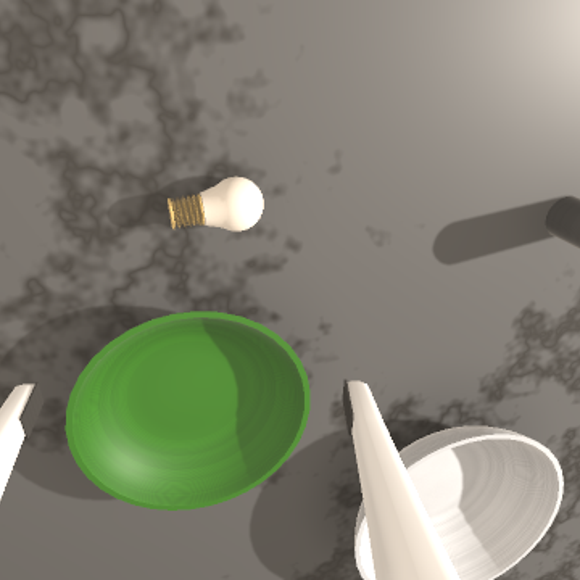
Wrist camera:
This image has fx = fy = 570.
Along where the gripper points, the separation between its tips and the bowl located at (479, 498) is 11.4 cm.
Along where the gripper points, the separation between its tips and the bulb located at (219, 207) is 9.7 cm.
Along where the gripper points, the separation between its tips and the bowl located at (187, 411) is 9.2 cm.
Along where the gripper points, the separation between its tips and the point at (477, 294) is 13.8 cm.
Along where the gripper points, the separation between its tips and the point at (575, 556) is 13.0 cm.
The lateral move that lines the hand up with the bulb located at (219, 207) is 0.4 cm to the right.
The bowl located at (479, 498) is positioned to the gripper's right.
